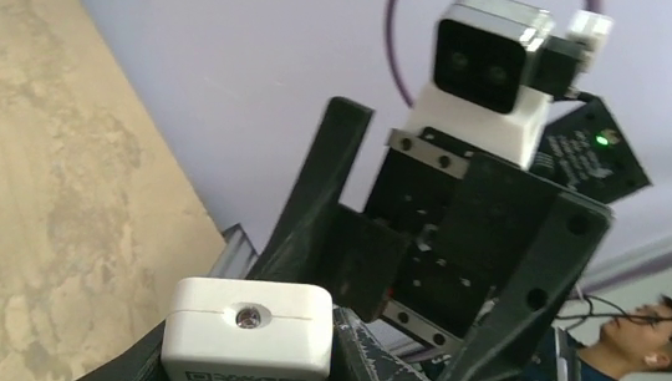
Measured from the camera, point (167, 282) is 0.588 metres away.
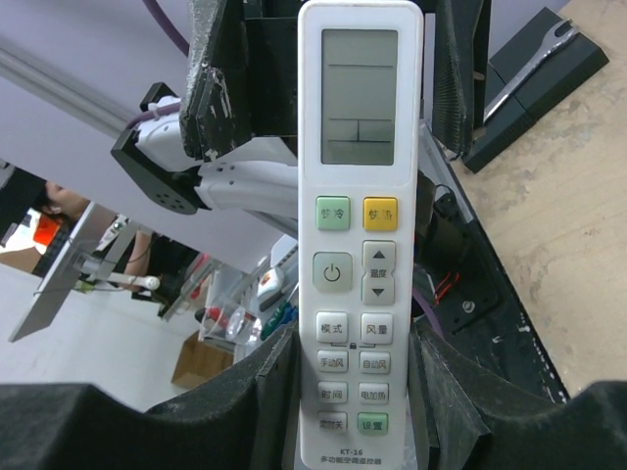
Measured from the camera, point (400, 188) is 0.123 metres away.
